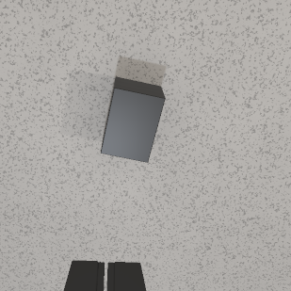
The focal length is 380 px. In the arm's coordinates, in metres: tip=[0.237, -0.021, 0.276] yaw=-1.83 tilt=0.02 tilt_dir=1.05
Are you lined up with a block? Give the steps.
Block: at (132, 120)
Spot straight below the gripper: (117, 107)
Gap right in the image ≈ 0.012 m
Gap up in the image ≈ -0.008 m
Image right, in the arm's axes = (cos(yaw), sin(yaw)) = (cos(-1.83), sin(-1.83)) = (-0.256, -0.967)
Image up, in the arm's axes = (-sin(yaw), cos(yaw)) = (0.967, -0.256)
Move = gap right * image right + gap up * image up = 0.012 * (-0.256, -0.967) + (-0.008) * (0.967, -0.256) = (-0.011, -0.010) m
Target = tip + move = (0.237, -0.021) + (-0.011, -0.010) = (0.226, -0.031) m
Distance to move = sqrt((-0.011)^2 + (-0.010)^2) = 0.015 m
Lined up (within 0.02 m)? 0.015 < 0.02, so yes
